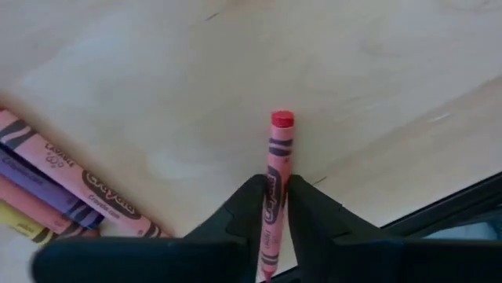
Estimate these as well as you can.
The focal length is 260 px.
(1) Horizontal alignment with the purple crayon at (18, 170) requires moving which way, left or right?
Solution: left
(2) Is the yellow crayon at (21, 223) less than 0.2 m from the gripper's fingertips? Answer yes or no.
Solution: Yes
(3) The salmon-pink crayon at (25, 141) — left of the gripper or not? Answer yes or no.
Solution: Yes
